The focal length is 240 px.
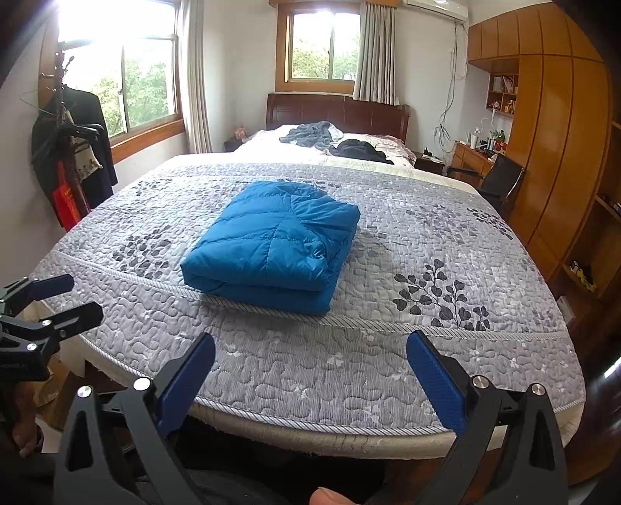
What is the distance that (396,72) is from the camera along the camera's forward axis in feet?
6.86

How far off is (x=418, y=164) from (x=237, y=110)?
2536mm

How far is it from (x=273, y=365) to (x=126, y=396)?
24.1 centimetres

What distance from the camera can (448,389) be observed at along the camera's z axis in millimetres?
71

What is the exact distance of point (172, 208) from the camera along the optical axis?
1.848ft

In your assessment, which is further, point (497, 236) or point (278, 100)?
point (278, 100)

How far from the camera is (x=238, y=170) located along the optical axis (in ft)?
2.53

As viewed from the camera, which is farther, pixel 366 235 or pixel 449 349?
pixel 366 235

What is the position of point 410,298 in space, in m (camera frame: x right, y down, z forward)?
(0.166, 0.056, 0.370)

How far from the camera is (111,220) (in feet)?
1.74

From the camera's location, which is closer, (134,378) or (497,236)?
(134,378)

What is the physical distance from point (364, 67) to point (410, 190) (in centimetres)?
254.4

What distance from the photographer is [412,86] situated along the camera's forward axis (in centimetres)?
216.9

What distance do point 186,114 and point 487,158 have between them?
3114 mm

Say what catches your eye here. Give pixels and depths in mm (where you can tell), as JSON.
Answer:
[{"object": "desk", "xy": [471, 156], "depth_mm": 2067}, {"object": "black chair", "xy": [500, 177], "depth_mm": 1440}, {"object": "dark wooden headboard", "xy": [337, 112], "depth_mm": 2545}, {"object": "rack", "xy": [73, 156]}, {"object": "grey quilted bedspread", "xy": [382, 369], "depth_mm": 280}]

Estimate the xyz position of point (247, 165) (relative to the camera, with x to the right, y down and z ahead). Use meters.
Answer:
(-0.235, -0.367, 0.810)

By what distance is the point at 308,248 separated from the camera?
0.31 m

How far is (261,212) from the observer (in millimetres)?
366
